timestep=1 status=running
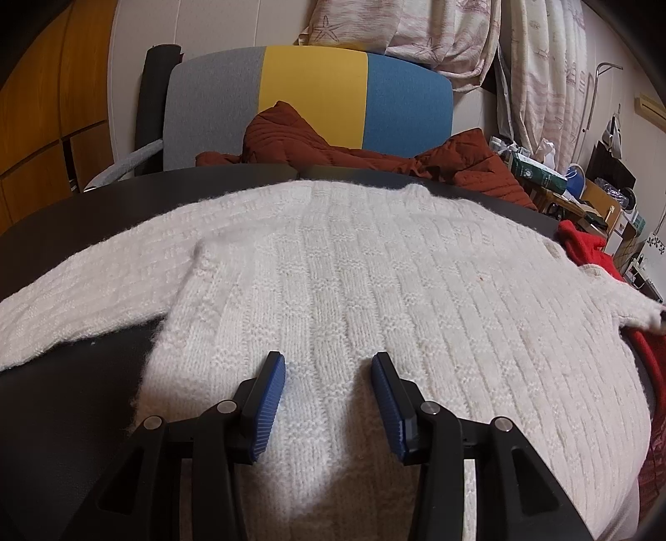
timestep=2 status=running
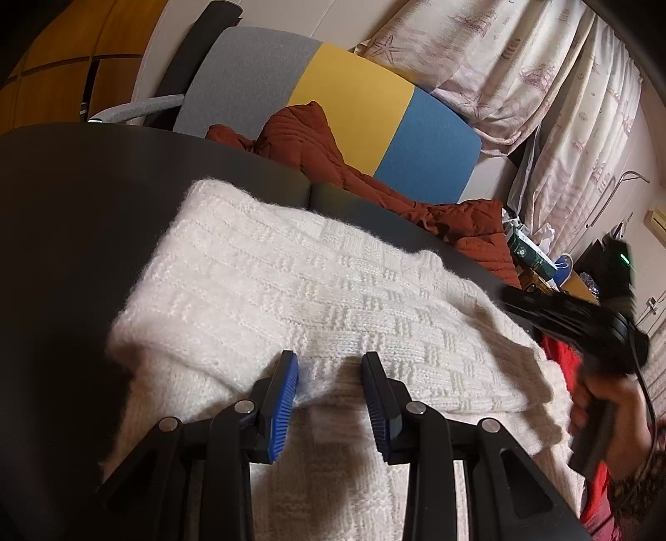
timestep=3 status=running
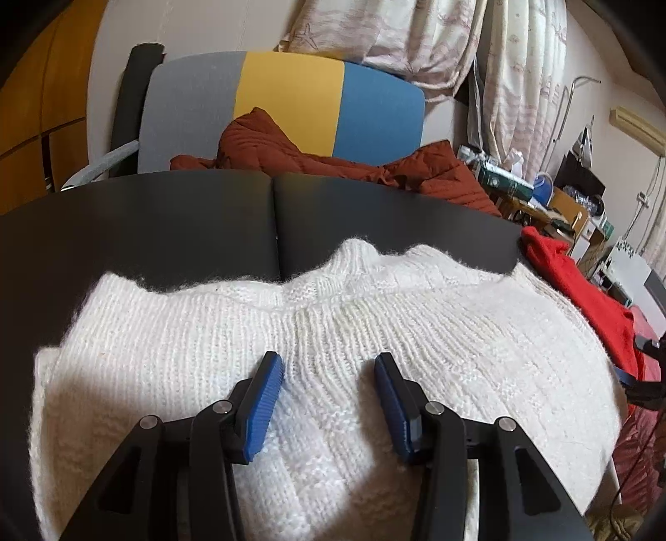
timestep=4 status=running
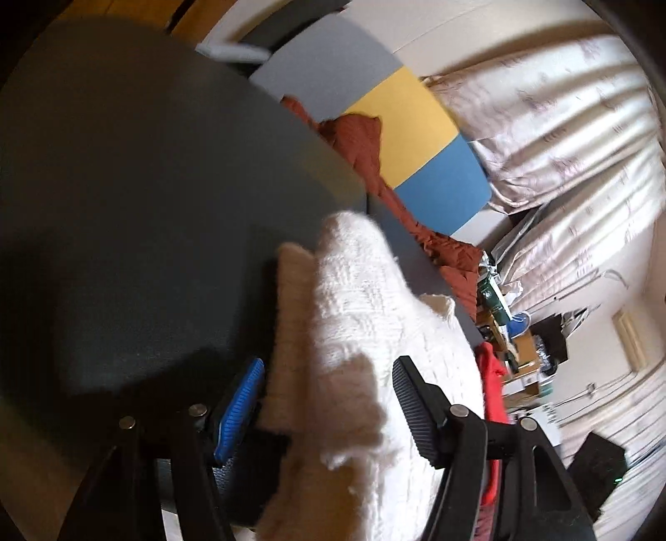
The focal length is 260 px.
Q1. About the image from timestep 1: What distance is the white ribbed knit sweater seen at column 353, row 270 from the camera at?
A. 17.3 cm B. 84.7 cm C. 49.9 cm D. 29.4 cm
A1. A

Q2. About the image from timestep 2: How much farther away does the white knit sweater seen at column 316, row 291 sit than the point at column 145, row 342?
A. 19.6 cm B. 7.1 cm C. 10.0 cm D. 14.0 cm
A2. B

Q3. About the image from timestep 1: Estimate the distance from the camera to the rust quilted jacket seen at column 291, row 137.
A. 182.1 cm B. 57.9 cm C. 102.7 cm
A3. B

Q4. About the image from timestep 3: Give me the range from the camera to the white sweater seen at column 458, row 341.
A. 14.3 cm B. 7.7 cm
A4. A

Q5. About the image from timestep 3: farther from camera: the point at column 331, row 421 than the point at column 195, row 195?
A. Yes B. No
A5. B

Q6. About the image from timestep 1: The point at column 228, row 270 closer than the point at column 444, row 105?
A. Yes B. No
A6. A

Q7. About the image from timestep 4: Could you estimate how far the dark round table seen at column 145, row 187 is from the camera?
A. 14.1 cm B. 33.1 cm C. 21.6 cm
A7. A

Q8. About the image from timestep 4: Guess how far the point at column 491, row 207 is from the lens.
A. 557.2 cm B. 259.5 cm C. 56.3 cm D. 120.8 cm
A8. D

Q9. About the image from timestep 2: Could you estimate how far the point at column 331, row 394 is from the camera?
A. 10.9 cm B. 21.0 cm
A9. A

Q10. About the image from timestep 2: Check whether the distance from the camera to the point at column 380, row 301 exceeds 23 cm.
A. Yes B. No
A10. B

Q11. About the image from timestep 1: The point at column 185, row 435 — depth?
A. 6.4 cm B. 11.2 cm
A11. A

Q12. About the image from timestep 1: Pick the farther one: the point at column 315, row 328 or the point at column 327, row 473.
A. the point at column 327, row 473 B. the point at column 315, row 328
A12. B

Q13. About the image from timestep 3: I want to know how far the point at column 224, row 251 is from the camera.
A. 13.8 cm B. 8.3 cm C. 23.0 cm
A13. C

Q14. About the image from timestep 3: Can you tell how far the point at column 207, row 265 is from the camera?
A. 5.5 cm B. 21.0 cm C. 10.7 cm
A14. B

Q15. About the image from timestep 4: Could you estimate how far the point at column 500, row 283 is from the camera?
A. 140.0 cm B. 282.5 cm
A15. A

